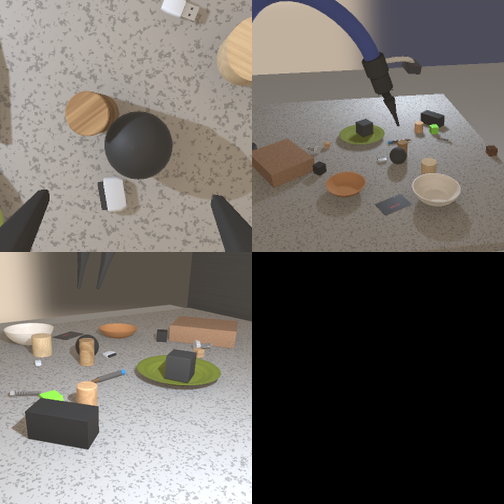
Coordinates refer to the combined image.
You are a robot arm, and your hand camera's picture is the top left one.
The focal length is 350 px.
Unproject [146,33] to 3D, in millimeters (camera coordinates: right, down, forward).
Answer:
(17, -79, 314)

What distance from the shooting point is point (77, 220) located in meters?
0.329

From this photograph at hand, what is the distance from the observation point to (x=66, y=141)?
0.326m

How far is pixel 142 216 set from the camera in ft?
1.056

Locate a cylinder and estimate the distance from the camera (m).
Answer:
(90, 113), 0.264 m

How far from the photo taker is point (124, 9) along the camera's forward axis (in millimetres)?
316

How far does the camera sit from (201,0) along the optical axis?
1.011 feet

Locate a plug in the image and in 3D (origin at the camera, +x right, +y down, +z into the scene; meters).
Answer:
(112, 194), at (-0.012, 0.063, 0.314)

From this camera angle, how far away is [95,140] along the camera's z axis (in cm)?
32.3

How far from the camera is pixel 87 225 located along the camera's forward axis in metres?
0.328

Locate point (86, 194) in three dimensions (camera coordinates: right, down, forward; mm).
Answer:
(-37, 65, 327)

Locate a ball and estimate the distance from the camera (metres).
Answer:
(138,144), 0.262 metres

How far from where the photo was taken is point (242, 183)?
0.311 metres
